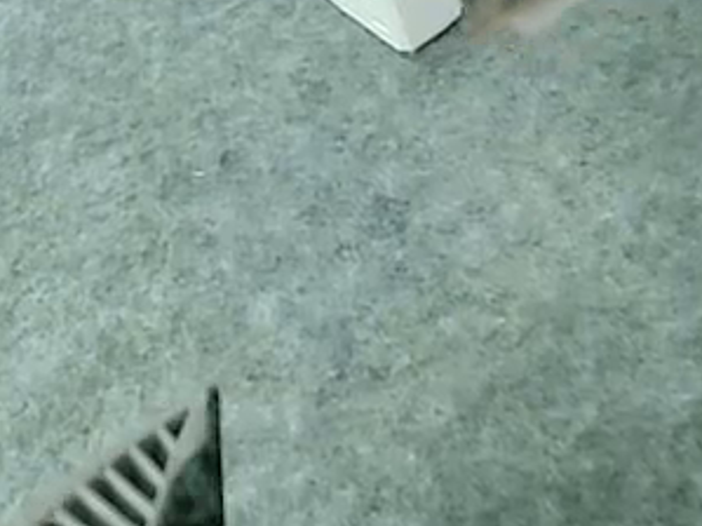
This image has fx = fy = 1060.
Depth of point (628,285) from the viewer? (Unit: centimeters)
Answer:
22.2 cm.
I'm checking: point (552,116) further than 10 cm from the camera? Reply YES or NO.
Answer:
YES.
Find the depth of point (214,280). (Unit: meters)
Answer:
0.259 m.
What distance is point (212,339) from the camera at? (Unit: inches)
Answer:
9.9 in.
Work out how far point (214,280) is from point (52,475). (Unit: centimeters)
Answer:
5.9 cm.
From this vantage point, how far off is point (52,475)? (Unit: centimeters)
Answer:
24.5 cm.
